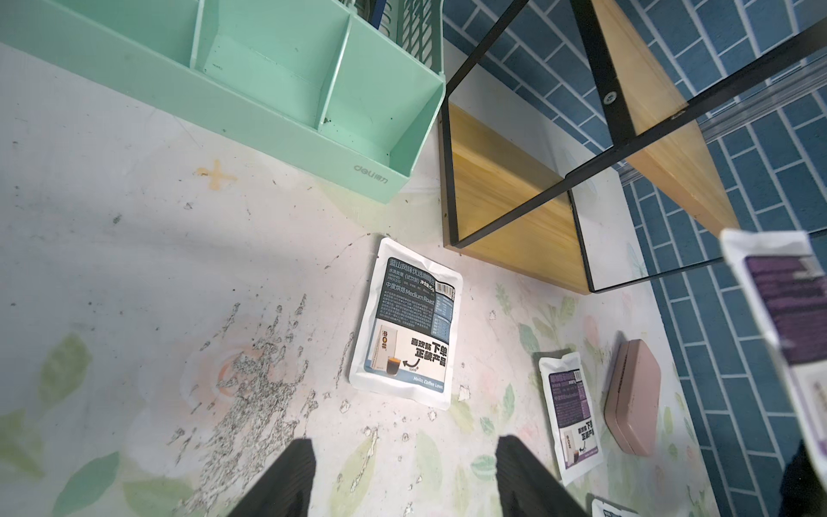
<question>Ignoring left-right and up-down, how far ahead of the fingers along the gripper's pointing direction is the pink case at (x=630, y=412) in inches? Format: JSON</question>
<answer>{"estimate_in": 7.8}</answer>
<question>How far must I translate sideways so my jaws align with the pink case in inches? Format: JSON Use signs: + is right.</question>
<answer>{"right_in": 11.6}</answer>
